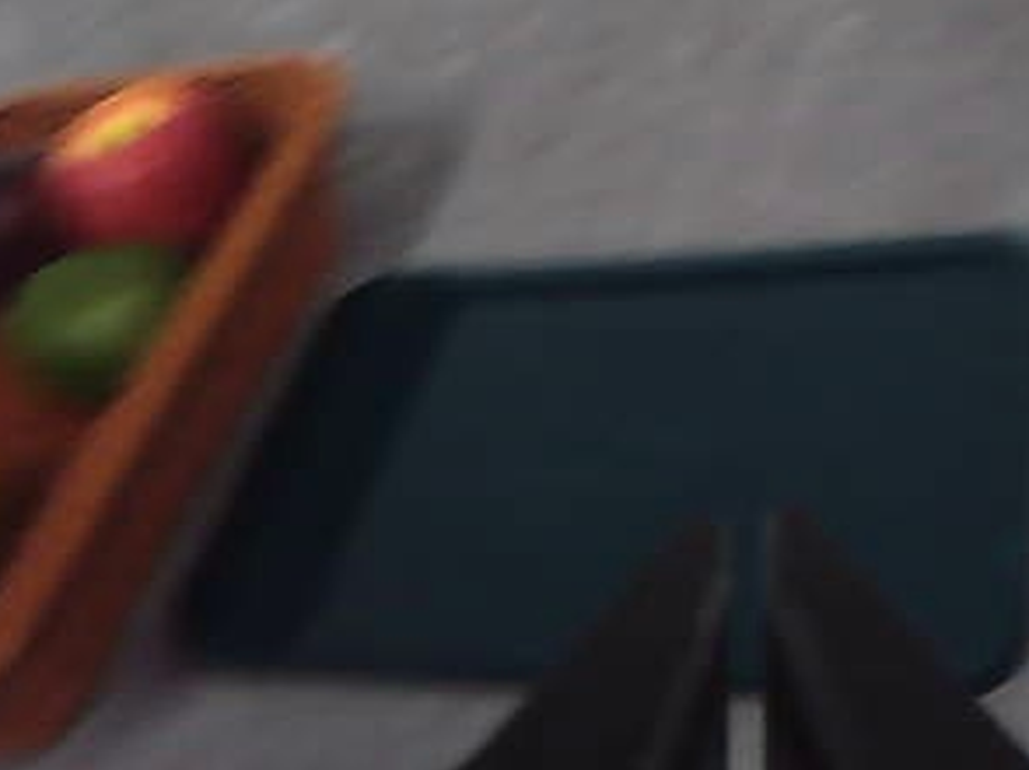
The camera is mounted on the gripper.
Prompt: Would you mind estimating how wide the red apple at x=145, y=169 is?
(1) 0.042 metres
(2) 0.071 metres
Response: 2

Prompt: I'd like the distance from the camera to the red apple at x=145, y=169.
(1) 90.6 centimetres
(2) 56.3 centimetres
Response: 2

